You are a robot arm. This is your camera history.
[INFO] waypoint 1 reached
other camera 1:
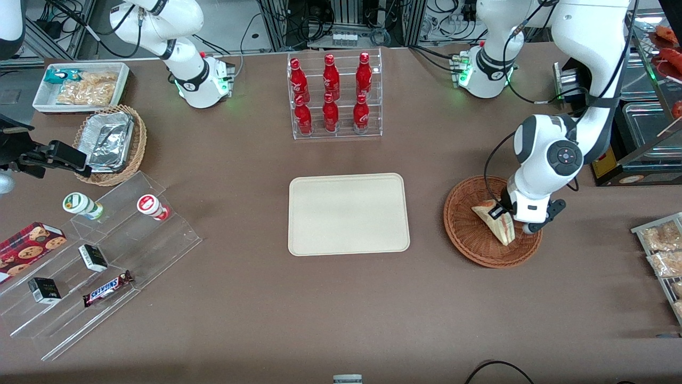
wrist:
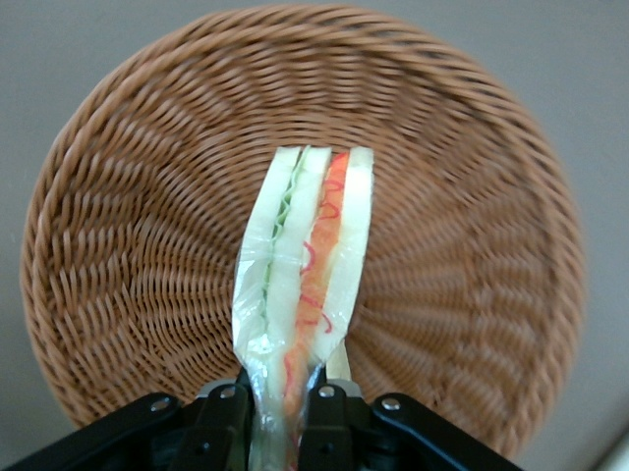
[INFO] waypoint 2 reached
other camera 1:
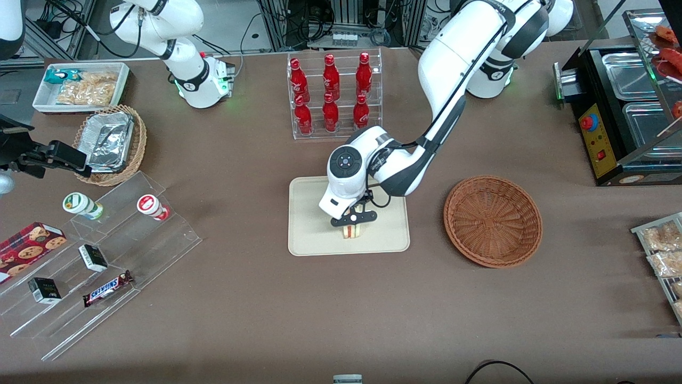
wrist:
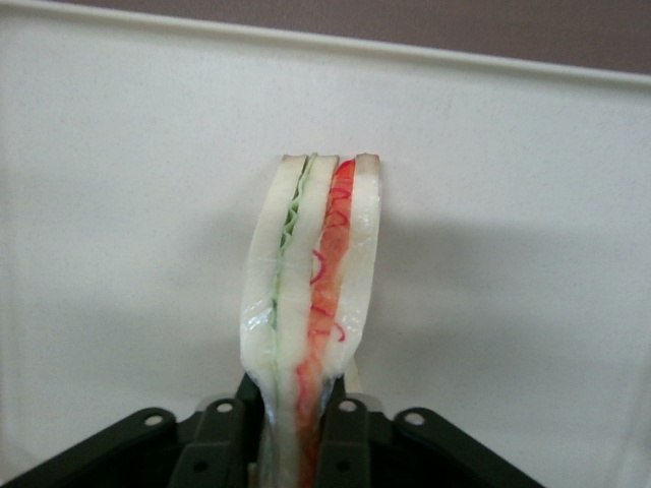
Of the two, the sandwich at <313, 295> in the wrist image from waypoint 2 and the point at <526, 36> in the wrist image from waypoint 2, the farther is the point at <526, 36> in the wrist image from waypoint 2.
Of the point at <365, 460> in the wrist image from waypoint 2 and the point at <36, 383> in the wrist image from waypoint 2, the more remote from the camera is the point at <36, 383> in the wrist image from waypoint 2.
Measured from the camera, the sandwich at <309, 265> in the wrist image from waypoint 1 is 14.3 centimeters away.
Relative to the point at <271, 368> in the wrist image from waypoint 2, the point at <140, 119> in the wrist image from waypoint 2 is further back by 6.2 centimeters.
